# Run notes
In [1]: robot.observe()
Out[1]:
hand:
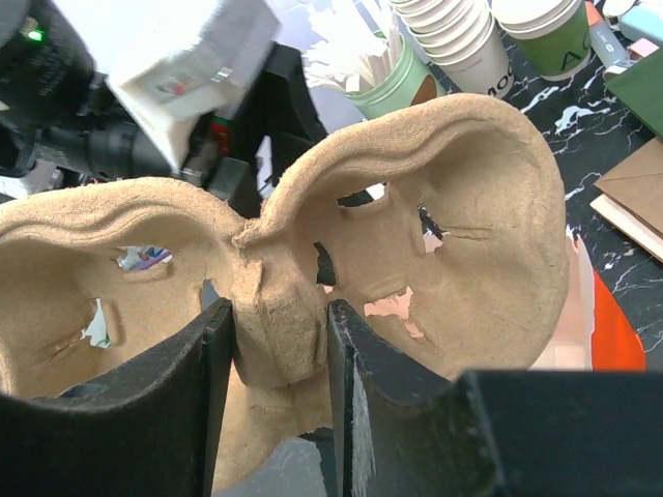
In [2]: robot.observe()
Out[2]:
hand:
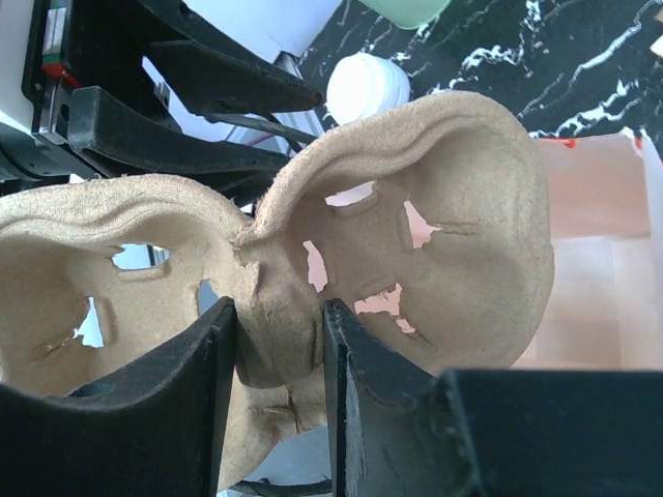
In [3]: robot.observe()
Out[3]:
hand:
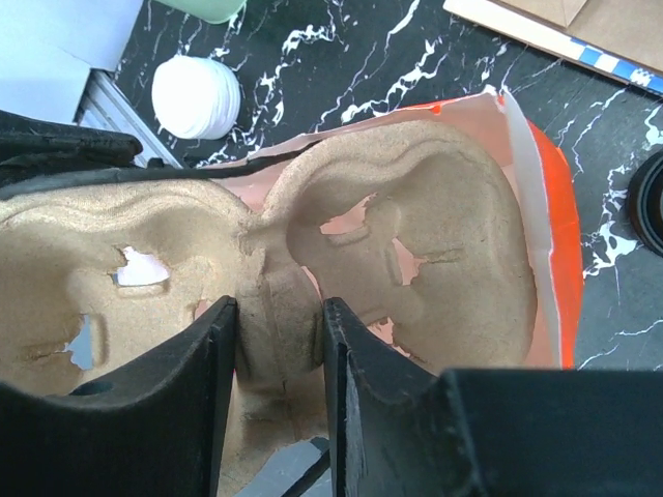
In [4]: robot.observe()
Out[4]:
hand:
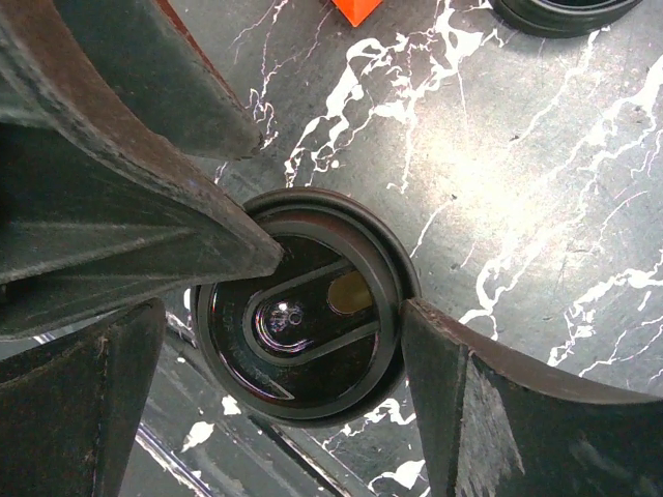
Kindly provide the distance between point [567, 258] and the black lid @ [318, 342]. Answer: 173mm
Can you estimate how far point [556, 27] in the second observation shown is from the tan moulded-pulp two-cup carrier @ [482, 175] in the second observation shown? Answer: 374mm
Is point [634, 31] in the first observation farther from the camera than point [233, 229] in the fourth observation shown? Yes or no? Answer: yes
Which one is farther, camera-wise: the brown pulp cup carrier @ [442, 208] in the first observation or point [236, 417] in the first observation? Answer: the brown pulp cup carrier @ [442, 208] in the first observation
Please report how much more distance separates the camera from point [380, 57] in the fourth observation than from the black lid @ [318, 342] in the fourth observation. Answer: 109mm
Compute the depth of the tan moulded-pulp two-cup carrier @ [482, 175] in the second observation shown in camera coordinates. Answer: 156mm
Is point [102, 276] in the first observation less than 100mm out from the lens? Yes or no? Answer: no
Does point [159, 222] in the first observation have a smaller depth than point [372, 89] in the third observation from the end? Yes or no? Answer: yes
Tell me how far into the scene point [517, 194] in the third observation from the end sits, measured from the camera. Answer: 154mm
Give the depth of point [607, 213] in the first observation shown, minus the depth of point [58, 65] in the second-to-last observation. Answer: -140mm
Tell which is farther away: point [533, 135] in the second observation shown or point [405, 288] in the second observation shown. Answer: point [533, 135] in the second observation shown
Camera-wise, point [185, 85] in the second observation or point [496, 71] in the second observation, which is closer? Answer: point [185, 85] in the second observation
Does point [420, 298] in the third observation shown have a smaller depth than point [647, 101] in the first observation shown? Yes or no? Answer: yes
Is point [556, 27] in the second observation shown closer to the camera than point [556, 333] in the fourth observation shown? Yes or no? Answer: no
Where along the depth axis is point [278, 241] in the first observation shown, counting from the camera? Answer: 126mm
